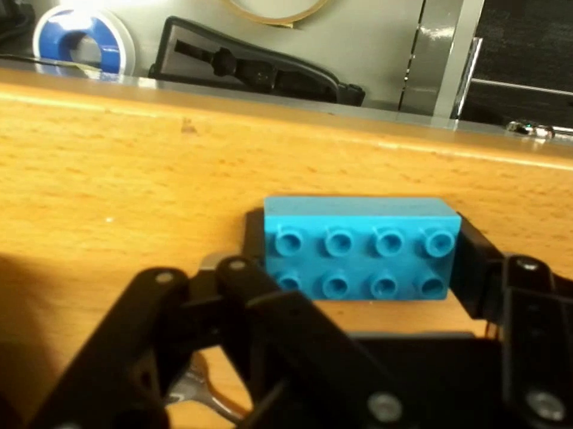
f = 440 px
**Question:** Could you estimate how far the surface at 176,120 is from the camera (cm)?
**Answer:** 16.7 cm.

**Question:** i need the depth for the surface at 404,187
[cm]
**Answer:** 17.7 cm.

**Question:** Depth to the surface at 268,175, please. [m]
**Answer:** 0.174 m.

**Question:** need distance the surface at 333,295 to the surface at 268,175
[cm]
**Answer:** 5.4 cm.

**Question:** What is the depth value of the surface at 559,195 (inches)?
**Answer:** 7.2 in.

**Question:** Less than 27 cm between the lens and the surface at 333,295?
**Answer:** Yep.

